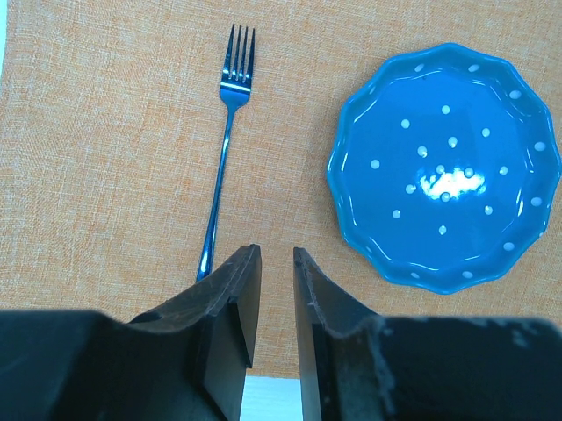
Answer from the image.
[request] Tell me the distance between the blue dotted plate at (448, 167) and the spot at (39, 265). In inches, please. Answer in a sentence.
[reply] The distance separating the blue dotted plate at (448, 167) and the spot at (39, 265) is roughly 13.3 inches.
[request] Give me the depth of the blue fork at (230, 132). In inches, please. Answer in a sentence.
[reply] The blue fork at (230, 132) lies at roughly 10.7 inches from the camera.
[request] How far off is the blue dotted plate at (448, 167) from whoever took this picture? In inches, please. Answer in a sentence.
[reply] In this image, the depth of the blue dotted plate at (448, 167) is roughly 11.3 inches.
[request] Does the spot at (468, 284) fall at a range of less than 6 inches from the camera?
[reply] No
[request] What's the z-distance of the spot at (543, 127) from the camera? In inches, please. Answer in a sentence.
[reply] The depth of the spot at (543, 127) is 11.1 inches.
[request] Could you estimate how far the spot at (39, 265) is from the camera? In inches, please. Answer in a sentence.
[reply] The camera is separated from the spot at (39, 265) by 10.3 inches.
